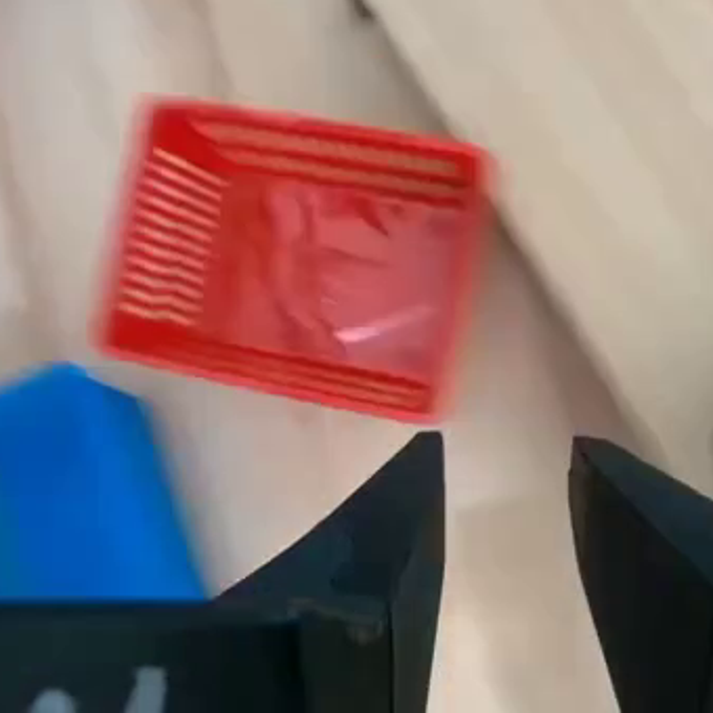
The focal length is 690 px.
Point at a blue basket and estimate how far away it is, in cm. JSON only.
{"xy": [15, 493], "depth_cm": 35.2}
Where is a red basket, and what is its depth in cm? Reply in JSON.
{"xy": [303, 223], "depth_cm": 34.1}
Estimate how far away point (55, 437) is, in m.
0.344
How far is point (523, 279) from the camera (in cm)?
32.9
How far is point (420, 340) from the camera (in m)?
0.333
